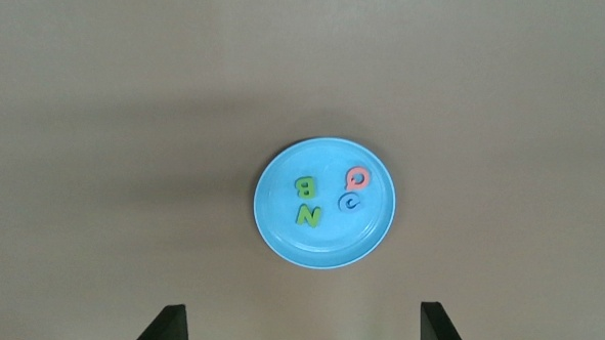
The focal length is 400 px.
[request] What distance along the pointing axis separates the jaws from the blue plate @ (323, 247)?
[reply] It's 0.418 m.
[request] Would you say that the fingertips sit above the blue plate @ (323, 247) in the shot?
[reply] No.
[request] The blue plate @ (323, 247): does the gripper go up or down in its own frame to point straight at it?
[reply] It's down in the gripper's frame.
